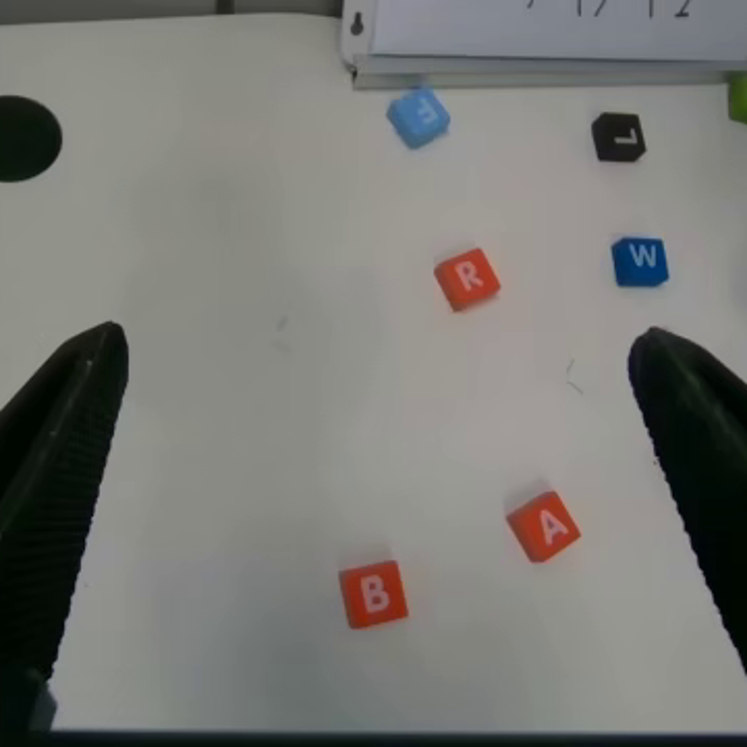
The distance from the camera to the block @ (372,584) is 350 mm.
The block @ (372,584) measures 31 mm across.
